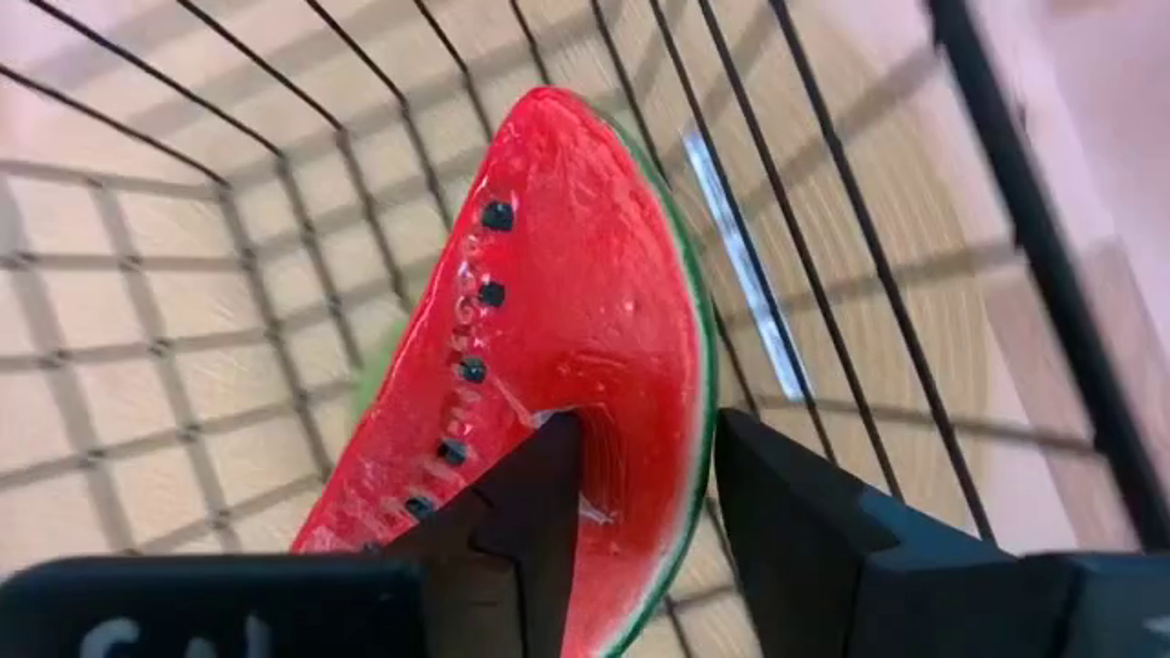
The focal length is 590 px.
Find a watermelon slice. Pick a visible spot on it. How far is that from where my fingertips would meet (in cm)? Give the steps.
Where the fingertips would meet: at (645, 438), depth: about 11.0 cm
Watermelon slice: at (562, 318), depth: about 10.8 cm
Forward = object depth - fingertip depth = 10.8 - 11.0 = -0.2 cm
Right of the fingertips: about -1.5 cm
Down from the fingertips: about -2.2 cm
Total distance = sqrt(forward^2 + right^2 + down^2) = sqrt((-0.2)^2 + (-1.5)^2 + (-2.2)^2) = 2.7 cm
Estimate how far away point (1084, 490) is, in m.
0.19
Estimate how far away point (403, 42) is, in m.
0.21
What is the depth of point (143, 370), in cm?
22.7
